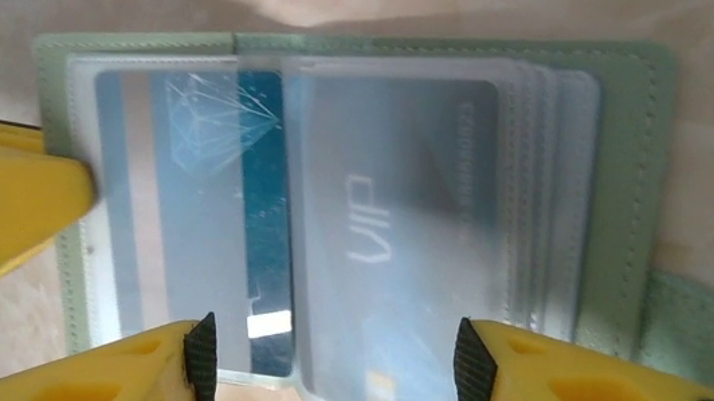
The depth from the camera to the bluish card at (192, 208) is 14.7 cm.
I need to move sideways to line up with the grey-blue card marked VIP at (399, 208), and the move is 1.5 cm to the right.
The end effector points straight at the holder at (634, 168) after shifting 5.4 cm to the right and 2.8 cm up.
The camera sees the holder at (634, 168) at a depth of 9.5 cm.
